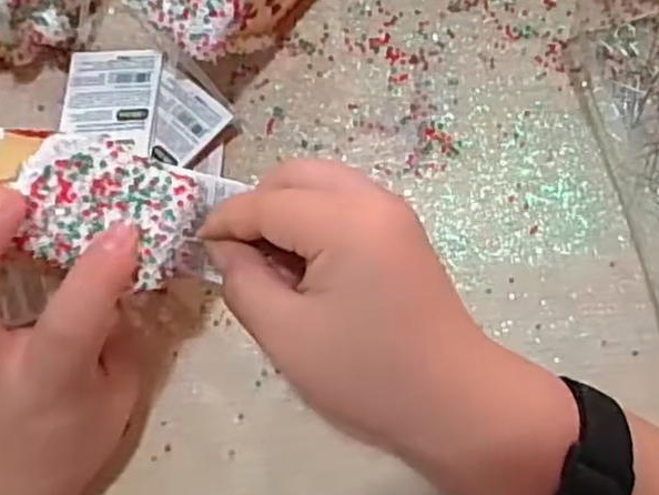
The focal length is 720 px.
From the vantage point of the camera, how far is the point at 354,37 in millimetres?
364

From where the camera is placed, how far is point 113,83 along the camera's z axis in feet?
1.195

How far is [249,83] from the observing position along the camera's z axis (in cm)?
36.8

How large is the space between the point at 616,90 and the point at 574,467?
18.8 centimetres

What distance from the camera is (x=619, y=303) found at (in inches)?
12.82

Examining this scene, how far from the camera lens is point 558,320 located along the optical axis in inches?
12.97

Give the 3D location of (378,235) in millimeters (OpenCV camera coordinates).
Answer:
(19, -5, 251)

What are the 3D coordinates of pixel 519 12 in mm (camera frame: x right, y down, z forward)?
(100, -123, 352)

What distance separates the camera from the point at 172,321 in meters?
0.358

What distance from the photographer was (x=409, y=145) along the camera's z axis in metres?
0.350

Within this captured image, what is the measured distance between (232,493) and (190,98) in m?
0.181

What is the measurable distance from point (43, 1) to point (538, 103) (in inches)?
9.32

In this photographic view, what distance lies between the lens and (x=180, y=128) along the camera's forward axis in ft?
1.163

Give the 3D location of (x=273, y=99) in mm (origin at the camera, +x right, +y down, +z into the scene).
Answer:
(-24, -75, 364)

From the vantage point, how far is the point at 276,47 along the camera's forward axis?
36.6cm

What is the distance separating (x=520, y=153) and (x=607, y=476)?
0.159 metres

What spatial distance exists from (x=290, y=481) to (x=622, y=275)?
0.179m
